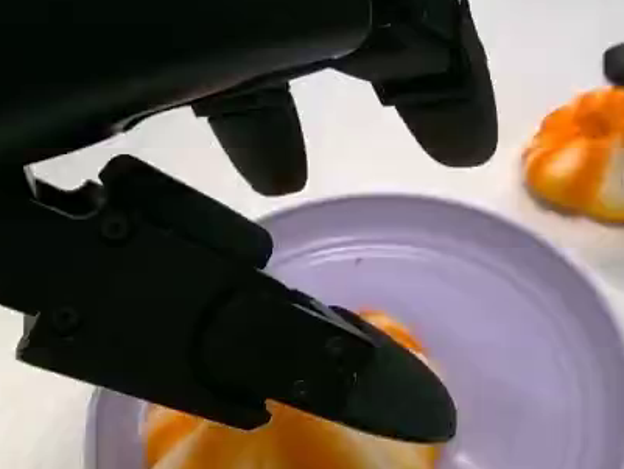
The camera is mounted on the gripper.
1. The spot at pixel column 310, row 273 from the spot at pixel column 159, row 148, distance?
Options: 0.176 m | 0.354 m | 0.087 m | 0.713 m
0.176 m
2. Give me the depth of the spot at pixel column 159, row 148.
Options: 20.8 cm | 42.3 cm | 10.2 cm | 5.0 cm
42.3 cm
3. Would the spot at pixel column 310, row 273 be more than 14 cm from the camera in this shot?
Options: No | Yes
Yes
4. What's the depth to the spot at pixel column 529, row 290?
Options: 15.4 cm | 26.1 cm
26.1 cm
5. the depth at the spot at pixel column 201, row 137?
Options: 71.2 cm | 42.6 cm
42.6 cm
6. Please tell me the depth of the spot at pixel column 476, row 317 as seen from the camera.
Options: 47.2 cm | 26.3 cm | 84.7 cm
26.3 cm
